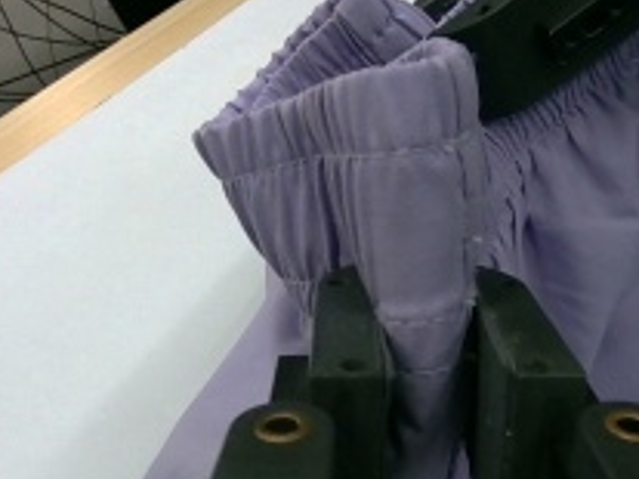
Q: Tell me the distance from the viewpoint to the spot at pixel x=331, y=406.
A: 3.0 inches or so.
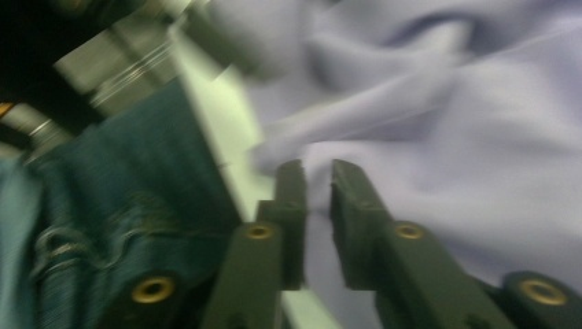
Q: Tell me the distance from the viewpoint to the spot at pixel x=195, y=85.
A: 8.3 inches or so.
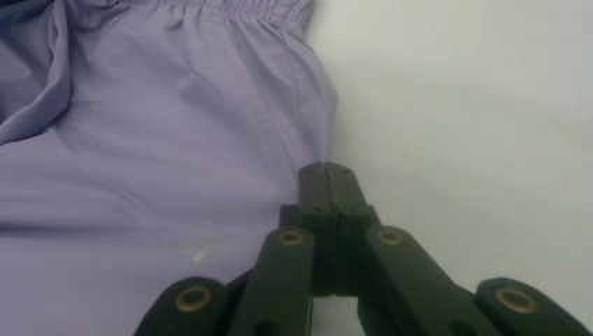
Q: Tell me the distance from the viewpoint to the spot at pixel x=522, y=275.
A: 4.7 inches or so.
